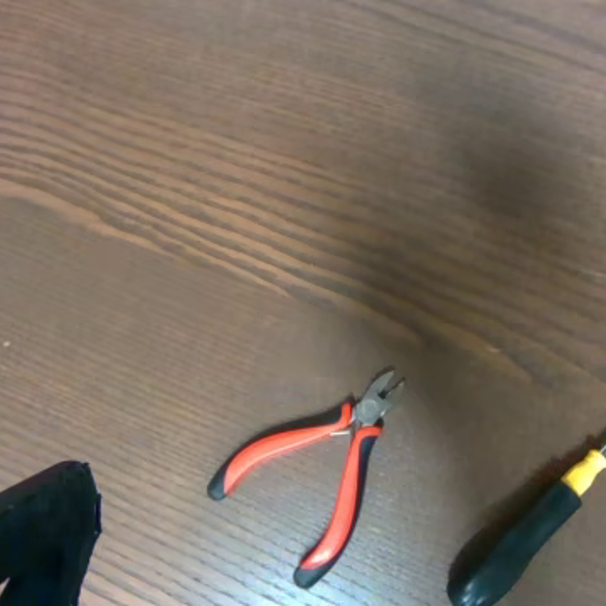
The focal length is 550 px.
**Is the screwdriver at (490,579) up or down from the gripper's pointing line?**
down

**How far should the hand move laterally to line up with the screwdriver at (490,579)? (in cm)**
5.8 right

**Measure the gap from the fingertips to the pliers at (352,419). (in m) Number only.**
0.186

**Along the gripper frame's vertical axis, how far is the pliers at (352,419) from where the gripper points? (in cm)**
10.4 down

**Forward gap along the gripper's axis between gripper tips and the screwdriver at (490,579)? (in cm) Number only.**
9.9

